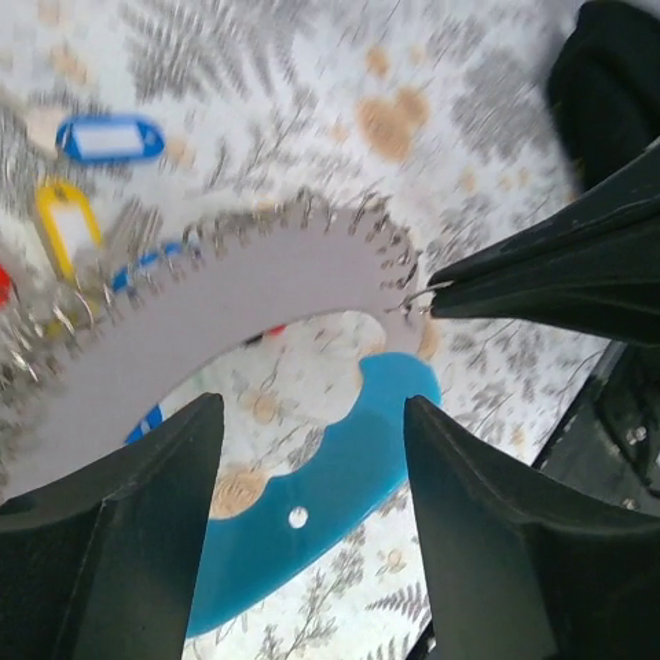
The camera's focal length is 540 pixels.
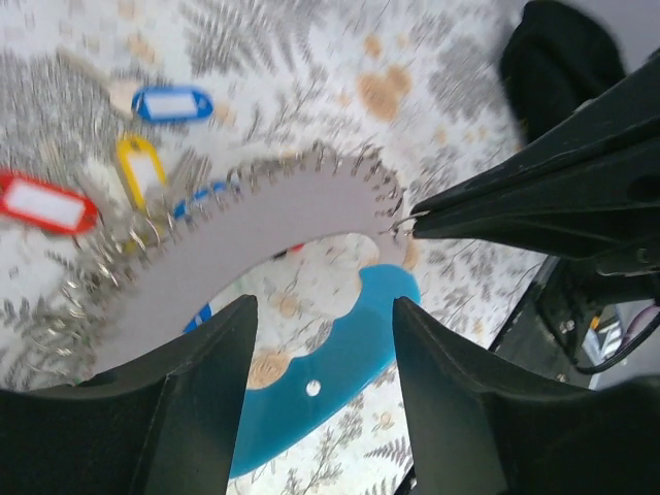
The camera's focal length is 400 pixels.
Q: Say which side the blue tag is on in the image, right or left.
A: left
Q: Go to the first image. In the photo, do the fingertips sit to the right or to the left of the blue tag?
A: right
